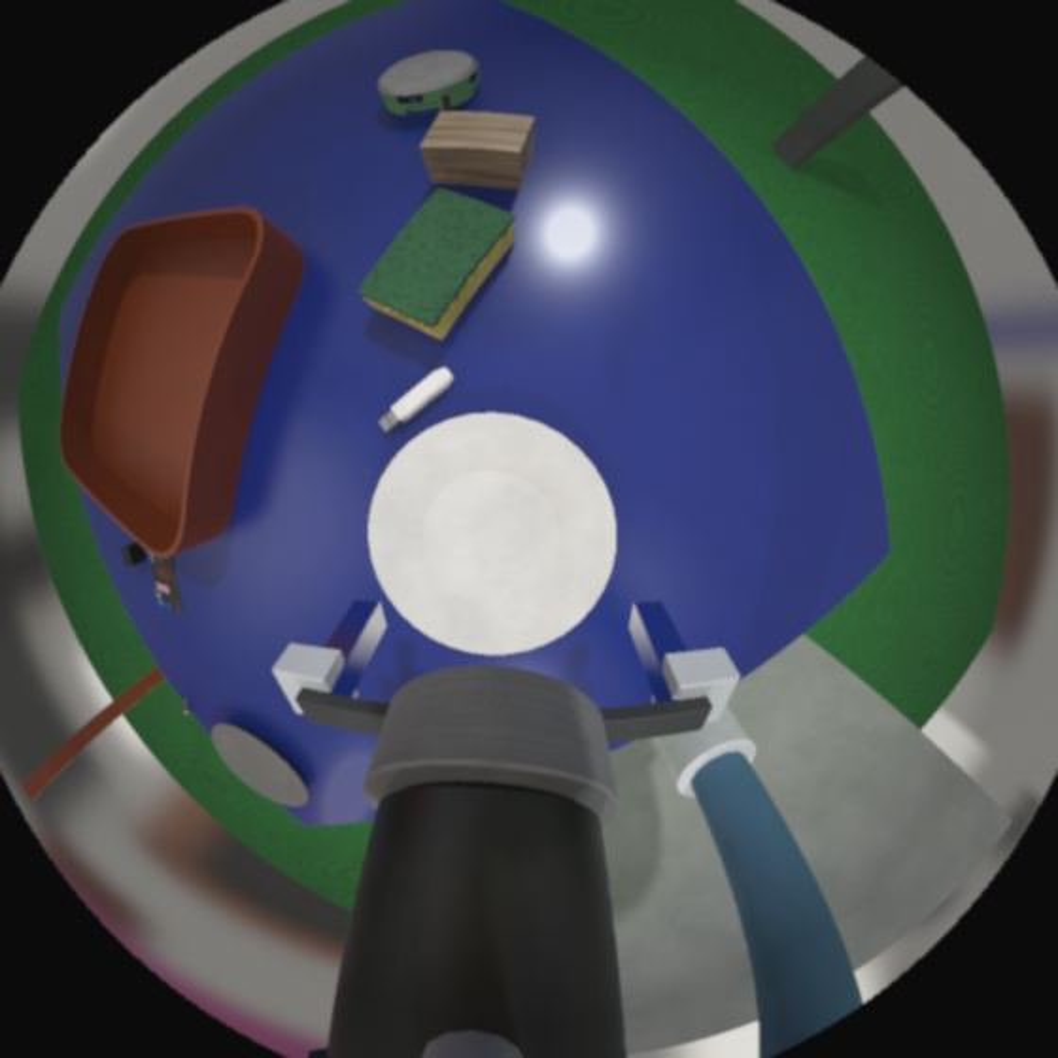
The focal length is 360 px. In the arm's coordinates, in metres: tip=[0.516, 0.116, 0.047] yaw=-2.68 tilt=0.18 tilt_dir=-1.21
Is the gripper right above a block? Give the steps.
Block: at (478, 148)
Going straight down, the gripper lands at: (510, 558)
Gap right in the image: about -0.018 m
Gap up in the image: about 0.268 m
Image right, in the arm's axes = (cos(yaw), sin(yaw)) = (cos(-2.68), sin(-2.68)) = (-0.895, -0.445)
Image up, in the arm's axes = (-sin(yaw), cos(yaw)) = (0.445, -0.895)
Move = gap right * image right + gap up * image up = -0.018 * (-0.895, -0.445) + 0.268 * (0.445, -0.895) = (0.135, -0.232) m
Goal = tip + move = (0.516, 0.116) + (0.135, -0.232) = (0.651, -0.116) m
Distance to move = sqrt(0.135^2 + (-0.232)^2) = 0.268 m
Lined up (within 0.02 m)? 0.268 >= 0.02, so no
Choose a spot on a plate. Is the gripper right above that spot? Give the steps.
Plate: at (492, 533)
Going straight down, the gripper lands at: (510, 558)
Gap right in the image: about -0.011 m
Gap up in the image: about 0.017 m
Image right, in the arm's axes = (cos(yaw), sin(yaw)) = (cos(-2.68), sin(-2.68)) = (-0.895, -0.445)
Image up, in the arm's axes = (-sin(yaw), cos(yaw)) = (0.445, -0.895)
Move = gap right * image right + gap up * image up = -0.011 * (-0.895, -0.445) + 0.017 * (0.445, -0.895) = (0.017, -0.010) m
Goal = tip + move = (0.516, 0.116) + (0.017, -0.010) = (0.533, 0.106) m
Distance to move = sqrt(0.017^2 + (-0.010)^2) = 0.01972 m
Lined up (within 0.02 m)? 0.01972 < 0.02, so yes
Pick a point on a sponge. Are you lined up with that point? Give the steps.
Sponge: at (439, 261)
Going straight down, the gripper lands at: (510, 558)
Gap right in the image: about -0.039 m
Gap up in the image: about 0.182 m
Image right, in the arm's axes = (cos(yaw), sin(yaw)) = (cos(-2.68), sin(-2.68)) = (-0.895, -0.445)
Image up, in the arm's axes = (-sin(yaw), cos(yaw)) = (0.445, -0.895)
Move = gap right * image right + gap up * image up = -0.039 * (-0.895, -0.445) + 0.182 * (0.445, -0.895) = (0.116, -0.146) m
Goal = tip + move = (0.516, 0.116) + (0.116, -0.146) = (0.632, -0.030) m
Distance to move = sqrt(0.116^2 + (-0.146)^2) = 0.186 m
Lined up (within 0.02 m)? 0.186 >= 0.02, so no
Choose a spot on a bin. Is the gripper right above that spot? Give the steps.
Bin: at (176, 369)
Going straight down, the gripper lands at: (510, 558)
Gap right in the image: about -0.299 m
Gap up in the image: about 0.167 m
Image right, in the arm's axes = (cos(yaw), sin(yaw)) = (cos(-2.68), sin(-2.68)) = (-0.895, -0.445)
Image up, in the arm's axes = (-sin(yaw), cos(yaw)) = (0.445, -0.895)
Move = gap right * image right + gap up * image up = -0.299 * (-0.895, -0.445) + 0.167 * (0.445, -0.895) = (0.342, -0.016) m
Goal = tip + move = (0.516, 0.116) + (0.342, -0.016) = (0.858, 0.100) m
Distance to move = sqrt(0.342^2 + (-0.016)^2) = 0.342 m
Lined up (within 0.02 m)? 0.342 >= 0.02, so no
